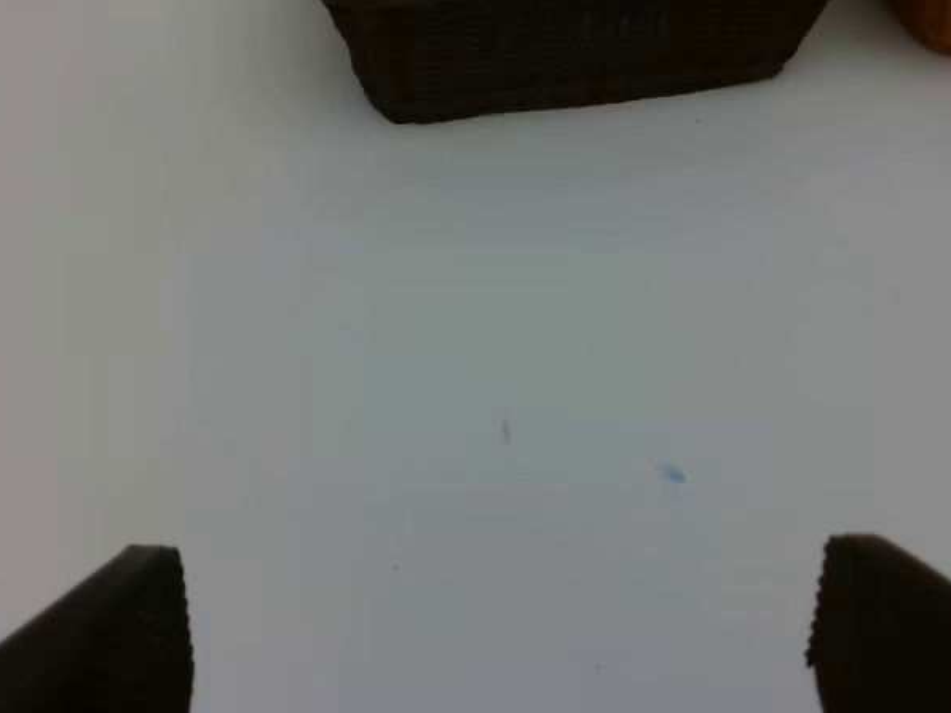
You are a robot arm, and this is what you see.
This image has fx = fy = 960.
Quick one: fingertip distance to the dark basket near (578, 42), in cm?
Roughly 43.4 cm.
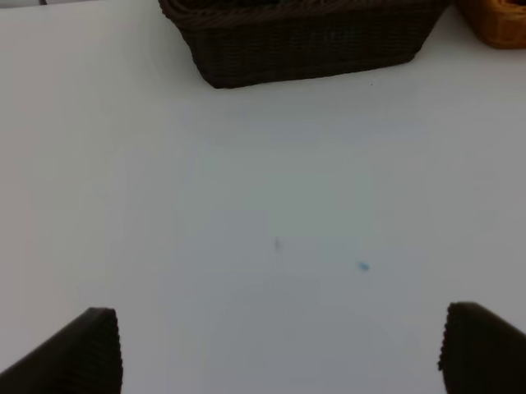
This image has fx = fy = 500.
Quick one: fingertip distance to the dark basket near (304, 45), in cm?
Roughly 43.2 cm.
